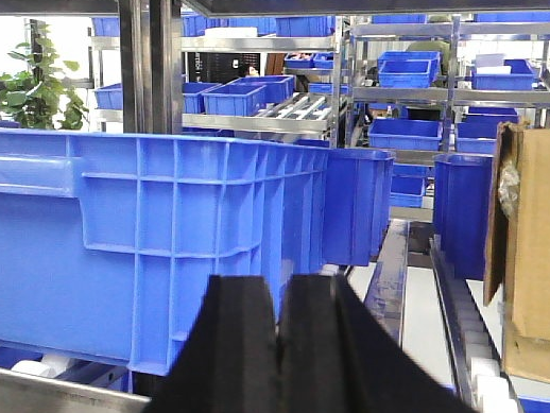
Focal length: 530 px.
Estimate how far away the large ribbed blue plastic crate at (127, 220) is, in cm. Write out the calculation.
True size ≈ 16.0 cm
Edges: (120, 364), (132, 135)
Size in the image = sqrt((132 - 120)^2 + (364 - 135)^2) = 229 px
Depth = focal length * true size / size in the image = 530 * 16.0 / 229 = 37.0 cm
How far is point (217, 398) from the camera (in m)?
0.076
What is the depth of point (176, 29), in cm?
106.5
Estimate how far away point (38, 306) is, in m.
0.378
